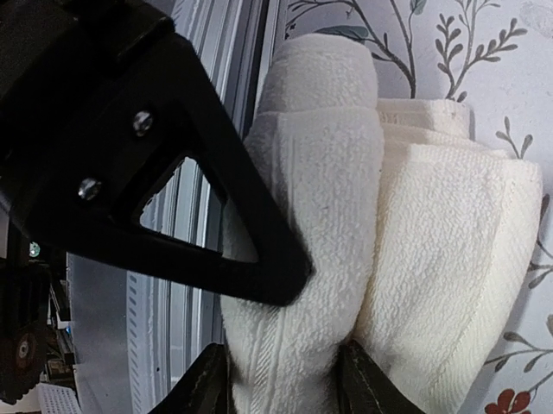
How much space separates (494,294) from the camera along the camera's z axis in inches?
2.69

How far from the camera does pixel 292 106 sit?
8.1 cm

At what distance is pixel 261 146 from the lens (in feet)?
0.275

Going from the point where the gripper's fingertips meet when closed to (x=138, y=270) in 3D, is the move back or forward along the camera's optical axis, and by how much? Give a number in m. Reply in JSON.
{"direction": "back", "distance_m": 0.027}

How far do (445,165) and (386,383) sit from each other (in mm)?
65

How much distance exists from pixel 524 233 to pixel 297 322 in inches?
2.86

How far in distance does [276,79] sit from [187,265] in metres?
0.059

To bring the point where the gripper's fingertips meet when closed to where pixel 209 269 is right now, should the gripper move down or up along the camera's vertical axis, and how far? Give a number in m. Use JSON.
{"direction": "up", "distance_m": 0.035}

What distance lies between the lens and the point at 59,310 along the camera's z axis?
488 millimetres

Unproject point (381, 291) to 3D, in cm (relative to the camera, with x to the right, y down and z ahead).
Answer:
(3.1, 2.7, 8.3)

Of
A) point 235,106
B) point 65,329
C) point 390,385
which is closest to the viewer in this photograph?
point 390,385

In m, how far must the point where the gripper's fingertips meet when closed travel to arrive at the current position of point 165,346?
0.152

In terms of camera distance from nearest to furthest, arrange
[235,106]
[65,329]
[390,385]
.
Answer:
[390,385] < [235,106] < [65,329]

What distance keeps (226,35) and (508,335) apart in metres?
0.233

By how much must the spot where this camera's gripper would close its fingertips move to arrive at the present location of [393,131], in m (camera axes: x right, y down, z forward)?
(0.040, -0.078, 0.004)

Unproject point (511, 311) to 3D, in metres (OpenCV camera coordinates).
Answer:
(0.075, 0.035, 0.070)

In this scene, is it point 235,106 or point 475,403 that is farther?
point 235,106

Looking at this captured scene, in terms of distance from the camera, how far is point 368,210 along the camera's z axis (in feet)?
0.265

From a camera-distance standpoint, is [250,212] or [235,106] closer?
[250,212]

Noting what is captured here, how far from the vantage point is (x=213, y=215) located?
0.583ft

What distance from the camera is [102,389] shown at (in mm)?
332

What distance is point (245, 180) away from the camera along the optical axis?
77mm

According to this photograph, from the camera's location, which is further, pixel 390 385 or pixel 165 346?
pixel 165 346

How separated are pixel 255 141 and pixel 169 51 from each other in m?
0.036

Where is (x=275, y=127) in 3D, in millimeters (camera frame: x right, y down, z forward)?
(-1, -22, 82)

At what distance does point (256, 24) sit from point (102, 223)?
0.554 feet

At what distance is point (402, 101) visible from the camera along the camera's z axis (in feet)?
0.327
